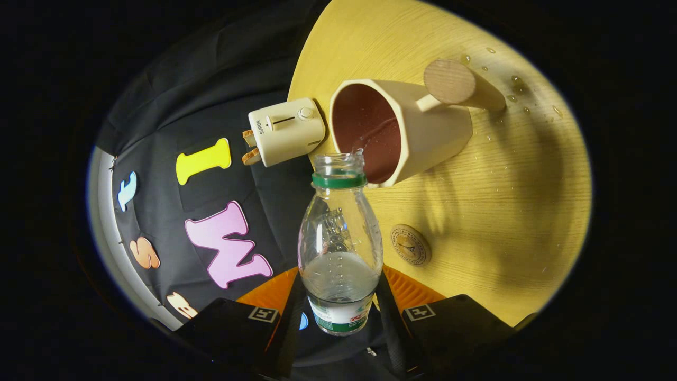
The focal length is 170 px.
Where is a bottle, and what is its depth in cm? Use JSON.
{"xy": [339, 234], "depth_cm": 9.2}
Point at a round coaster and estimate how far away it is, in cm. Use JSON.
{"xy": [410, 244], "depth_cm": 27.6}
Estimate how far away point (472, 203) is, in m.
0.149
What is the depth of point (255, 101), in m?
0.673
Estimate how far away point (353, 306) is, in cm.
9.9
